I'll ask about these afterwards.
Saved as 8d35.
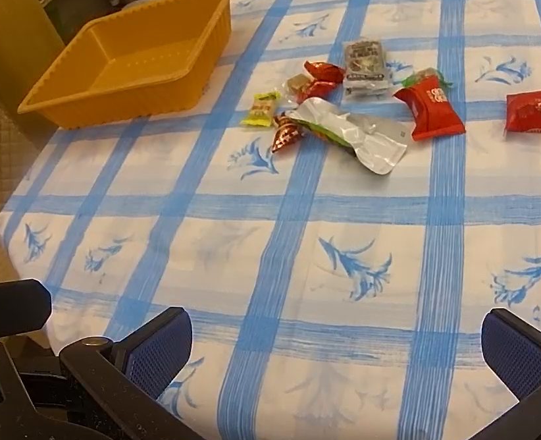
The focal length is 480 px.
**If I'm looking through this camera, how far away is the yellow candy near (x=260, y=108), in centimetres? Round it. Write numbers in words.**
Forty-nine centimetres

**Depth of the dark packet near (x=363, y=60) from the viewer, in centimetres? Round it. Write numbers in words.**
Forty-seven centimetres

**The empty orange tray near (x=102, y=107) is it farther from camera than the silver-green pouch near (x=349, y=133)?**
Yes

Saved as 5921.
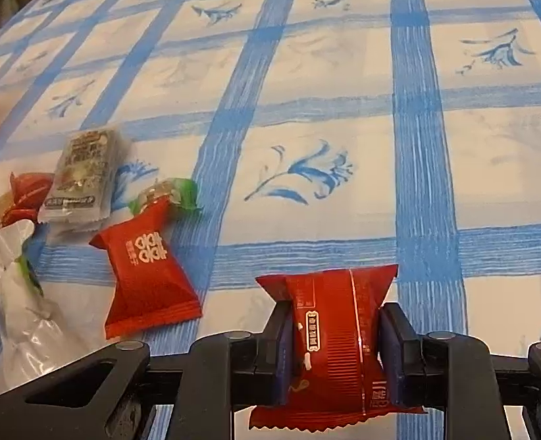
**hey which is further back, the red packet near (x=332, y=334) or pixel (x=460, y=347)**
The red packet near (x=332, y=334)

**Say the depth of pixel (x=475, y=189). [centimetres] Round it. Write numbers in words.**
Twenty-three centimetres

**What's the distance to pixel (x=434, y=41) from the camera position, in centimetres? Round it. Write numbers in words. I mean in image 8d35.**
Forty-nine centimetres

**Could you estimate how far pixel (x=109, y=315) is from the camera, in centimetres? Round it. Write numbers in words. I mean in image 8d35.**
Forty centimetres

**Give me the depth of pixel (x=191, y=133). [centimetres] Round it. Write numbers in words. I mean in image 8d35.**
Fifty-two centimetres

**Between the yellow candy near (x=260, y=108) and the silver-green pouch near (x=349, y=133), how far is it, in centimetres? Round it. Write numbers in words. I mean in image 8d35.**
Twelve centimetres

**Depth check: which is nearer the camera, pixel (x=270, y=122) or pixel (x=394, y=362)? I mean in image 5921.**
Pixel (x=394, y=362)

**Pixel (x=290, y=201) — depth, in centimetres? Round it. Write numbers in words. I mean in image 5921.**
Twenty-six centimetres

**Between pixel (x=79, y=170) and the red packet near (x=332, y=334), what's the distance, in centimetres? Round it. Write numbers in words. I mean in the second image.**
Twenty-two centimetres

